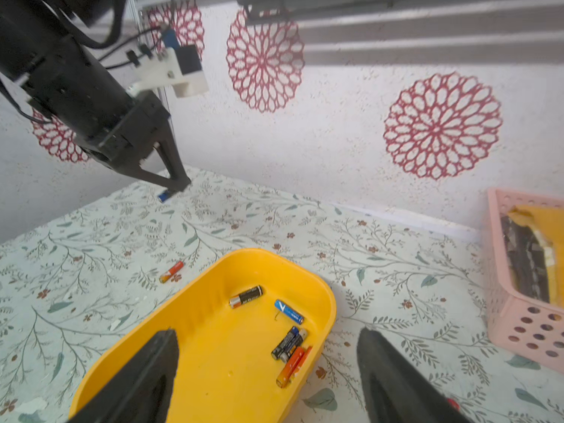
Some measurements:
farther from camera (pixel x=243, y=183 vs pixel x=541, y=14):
Pixel x=243, y=183
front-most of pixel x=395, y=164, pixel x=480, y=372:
Pixel x=480, y=372
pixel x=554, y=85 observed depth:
36.9 cm
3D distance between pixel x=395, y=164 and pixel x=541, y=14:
25.8 cm
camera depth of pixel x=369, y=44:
44.9 cm
